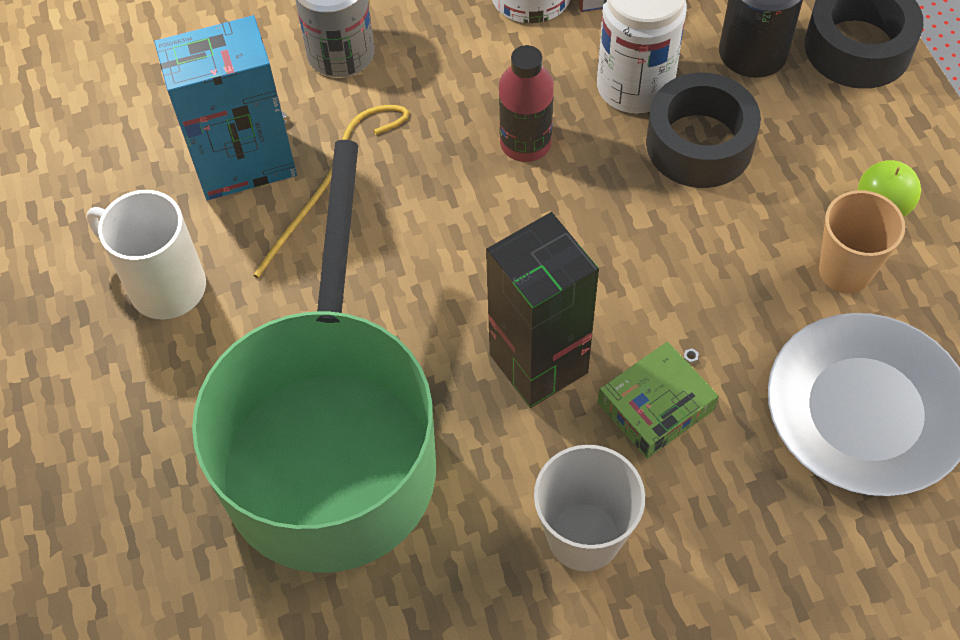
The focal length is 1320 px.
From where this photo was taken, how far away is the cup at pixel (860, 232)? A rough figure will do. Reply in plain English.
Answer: Relative to the camera, the cup at pixel (860, 232) sits at a depth of 1.3 m.
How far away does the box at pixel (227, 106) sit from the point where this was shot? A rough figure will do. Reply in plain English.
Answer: The estimated depth of the box at pixel (227, 106) from the camera is 1.2 m.
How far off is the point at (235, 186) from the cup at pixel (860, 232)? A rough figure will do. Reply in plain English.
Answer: The distance separating the cup at pixel (860, 232) and the point at (235, 186) is roughly 0.6 m.
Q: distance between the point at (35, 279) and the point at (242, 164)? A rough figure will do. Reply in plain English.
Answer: The real-world distance between the point at (35, 279) and the point at (242, 164) is approximately 0.2 m.
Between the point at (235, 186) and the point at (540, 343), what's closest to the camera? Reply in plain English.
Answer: Between the point at (235, 186) and the point at (540, 343), the lens is nearest to the point at (540, 343).
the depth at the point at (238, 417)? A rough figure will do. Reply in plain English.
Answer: Relative to the camera, the point at (238, 417) sits at a depth of 1.2 m.
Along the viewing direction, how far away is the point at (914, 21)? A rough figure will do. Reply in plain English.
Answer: From the lens, the point at (914, 21) is about 1.4 m away.
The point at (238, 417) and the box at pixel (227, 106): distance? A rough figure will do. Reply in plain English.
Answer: distance from the point at (238, 417) to the box at pixel (227, 106) is roughly 0.3 m
